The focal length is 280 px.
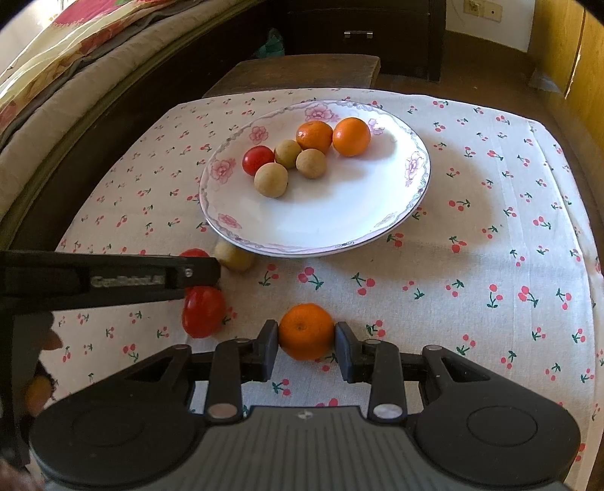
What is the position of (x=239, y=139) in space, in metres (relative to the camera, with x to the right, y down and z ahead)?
(-0.061, -0.118, 0.246)

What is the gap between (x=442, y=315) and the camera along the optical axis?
0.163 meters

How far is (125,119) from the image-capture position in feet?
1.153

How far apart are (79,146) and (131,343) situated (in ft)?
1.029

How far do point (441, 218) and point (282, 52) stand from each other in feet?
2.801

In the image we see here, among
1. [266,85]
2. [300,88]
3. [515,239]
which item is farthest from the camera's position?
[266,85]

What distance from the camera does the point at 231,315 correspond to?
18.9cm

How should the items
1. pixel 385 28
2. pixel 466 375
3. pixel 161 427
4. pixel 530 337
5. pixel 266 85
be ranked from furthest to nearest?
pixel 385 28 > pixel 266 85 > pixel 530 337 > pixel 466 375 > pixel 161 427

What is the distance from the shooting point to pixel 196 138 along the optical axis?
12.37 inches

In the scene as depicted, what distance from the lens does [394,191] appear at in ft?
0.659

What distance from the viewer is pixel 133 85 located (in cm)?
35.0

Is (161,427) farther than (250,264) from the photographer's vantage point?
No

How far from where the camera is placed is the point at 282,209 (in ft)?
0.721

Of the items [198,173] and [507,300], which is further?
[198,173]

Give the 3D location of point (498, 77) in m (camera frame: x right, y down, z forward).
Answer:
(0.747, -0.719, 0.714)

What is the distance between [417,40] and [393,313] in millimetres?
872

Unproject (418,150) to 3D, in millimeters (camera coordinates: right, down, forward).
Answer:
(89, -88, 194)

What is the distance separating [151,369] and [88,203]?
342mm

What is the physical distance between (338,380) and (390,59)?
3.050 feet

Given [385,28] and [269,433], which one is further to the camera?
[385,28]

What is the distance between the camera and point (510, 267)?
165mm

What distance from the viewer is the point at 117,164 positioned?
12.72 inches

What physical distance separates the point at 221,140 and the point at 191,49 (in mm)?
352
